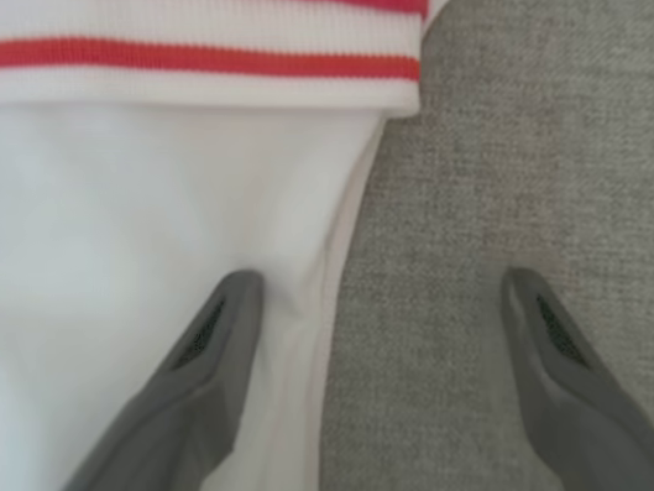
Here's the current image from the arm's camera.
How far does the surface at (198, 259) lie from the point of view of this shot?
9.9cm.
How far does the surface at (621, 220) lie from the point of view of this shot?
9.3cm.
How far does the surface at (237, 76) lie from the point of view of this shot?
9.1cm.
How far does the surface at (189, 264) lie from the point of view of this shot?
9.9cm.
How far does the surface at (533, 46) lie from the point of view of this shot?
9.7cm.
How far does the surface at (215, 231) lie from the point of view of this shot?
9.9cm.
